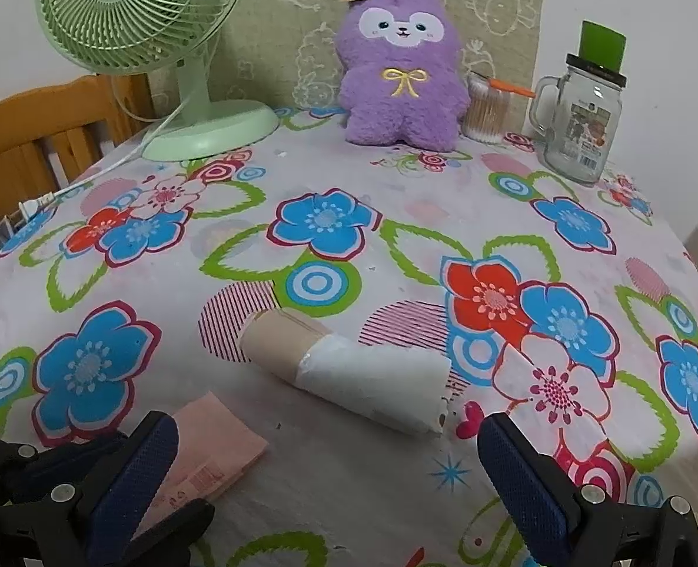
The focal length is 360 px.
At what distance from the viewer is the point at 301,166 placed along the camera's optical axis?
1.046 feet

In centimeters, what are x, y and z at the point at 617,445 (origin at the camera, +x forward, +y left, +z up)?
(13.1, -13.6, -7.6)

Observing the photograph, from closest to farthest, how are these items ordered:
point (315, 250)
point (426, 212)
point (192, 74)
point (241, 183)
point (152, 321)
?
point (152, 321) < point (315, 250) < point (426, 212) < point (241, 183) < point (192, 74)

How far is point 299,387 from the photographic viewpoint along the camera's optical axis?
15.4 cm

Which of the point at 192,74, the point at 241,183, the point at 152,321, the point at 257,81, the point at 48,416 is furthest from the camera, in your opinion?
the point at 257,81

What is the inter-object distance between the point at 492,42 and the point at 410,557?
531 millimetres

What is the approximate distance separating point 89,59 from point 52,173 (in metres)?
0.494

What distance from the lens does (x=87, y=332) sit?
171mm

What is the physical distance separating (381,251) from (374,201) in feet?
0.204

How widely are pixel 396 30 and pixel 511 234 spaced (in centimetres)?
24.7

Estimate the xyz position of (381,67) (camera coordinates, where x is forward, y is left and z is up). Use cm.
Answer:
(32.0, -3.6, 22.0)

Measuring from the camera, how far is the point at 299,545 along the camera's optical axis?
105mm

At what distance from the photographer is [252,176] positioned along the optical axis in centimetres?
30.4

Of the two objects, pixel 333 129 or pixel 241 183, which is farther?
pixel 333 129

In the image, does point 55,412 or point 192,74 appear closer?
point 55,412

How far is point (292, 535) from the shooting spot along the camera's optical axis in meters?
0.108

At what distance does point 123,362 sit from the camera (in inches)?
6.26

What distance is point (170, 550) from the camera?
0.262 ft

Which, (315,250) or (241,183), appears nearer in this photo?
(315,250)

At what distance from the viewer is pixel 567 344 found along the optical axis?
0.177 m

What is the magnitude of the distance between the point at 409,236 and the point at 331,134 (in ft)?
0.682

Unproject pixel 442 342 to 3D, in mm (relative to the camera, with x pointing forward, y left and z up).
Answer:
(177, -47, -29)

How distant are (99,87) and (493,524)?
666mm
